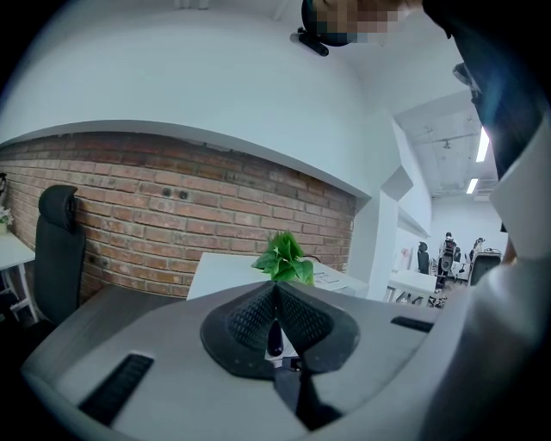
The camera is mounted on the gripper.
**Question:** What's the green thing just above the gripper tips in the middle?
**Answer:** A leafy green plant

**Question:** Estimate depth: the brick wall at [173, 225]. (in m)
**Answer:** 0.436

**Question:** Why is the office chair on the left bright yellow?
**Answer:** It isn't yellow, the chair on the left is black.

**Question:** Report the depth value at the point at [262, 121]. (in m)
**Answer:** 0.443

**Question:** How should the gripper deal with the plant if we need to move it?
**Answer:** Grip it low at its base, gently, and avoid squeezing the leaves.

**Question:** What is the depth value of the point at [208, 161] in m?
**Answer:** 0.489

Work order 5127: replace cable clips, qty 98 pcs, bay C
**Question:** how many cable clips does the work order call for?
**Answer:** 98 pcs

